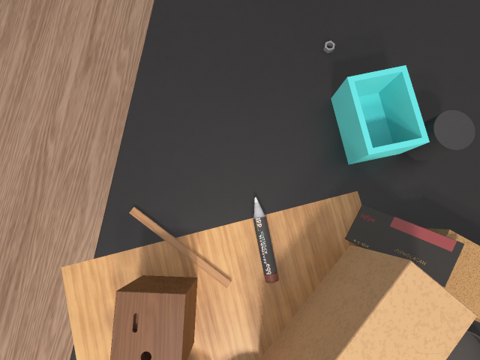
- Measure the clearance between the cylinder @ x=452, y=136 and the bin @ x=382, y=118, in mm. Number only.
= 7
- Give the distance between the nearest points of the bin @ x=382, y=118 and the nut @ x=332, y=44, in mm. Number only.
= 65
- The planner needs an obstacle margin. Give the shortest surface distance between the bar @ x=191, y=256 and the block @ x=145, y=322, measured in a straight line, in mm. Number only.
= 12
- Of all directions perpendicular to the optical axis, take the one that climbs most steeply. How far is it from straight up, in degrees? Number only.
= 83
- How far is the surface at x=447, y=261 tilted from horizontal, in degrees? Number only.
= 35
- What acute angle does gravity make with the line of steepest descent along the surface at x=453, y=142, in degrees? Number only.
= 90
